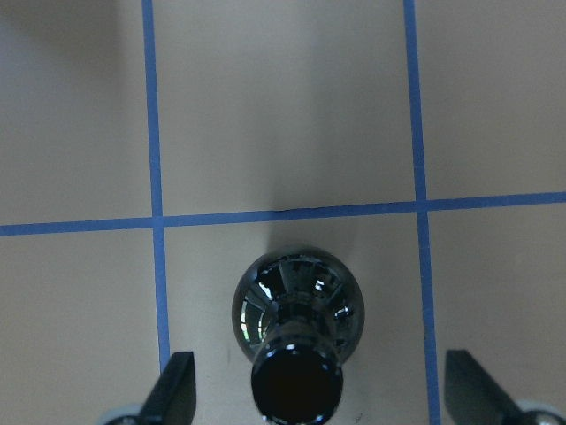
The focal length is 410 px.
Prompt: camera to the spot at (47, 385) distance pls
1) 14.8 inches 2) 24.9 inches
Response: 1

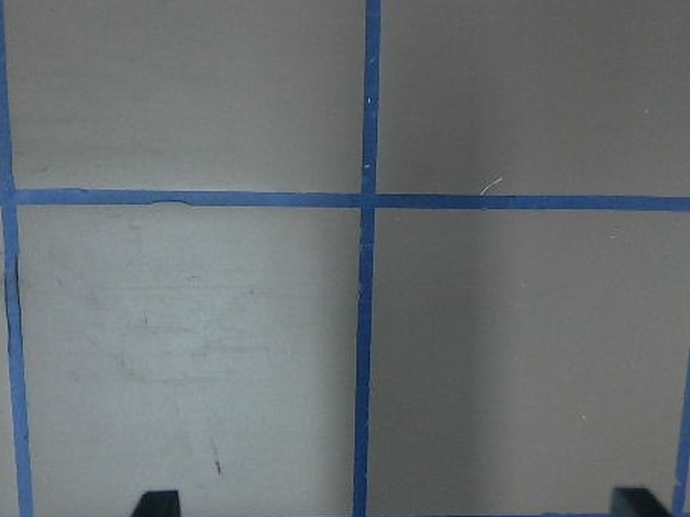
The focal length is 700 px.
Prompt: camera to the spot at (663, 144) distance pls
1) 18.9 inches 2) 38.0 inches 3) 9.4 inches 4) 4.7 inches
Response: 1

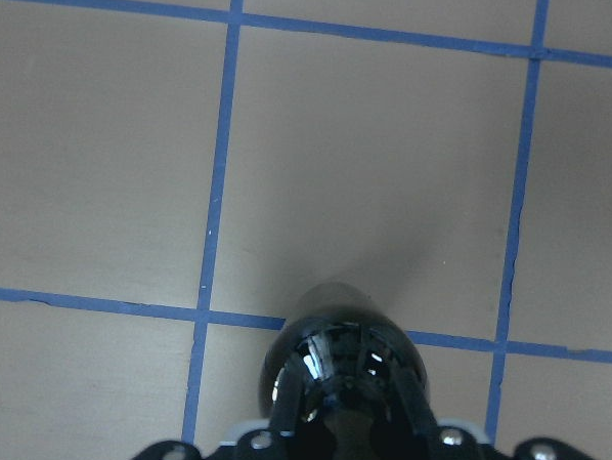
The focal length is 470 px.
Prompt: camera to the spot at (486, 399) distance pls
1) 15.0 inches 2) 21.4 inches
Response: 1

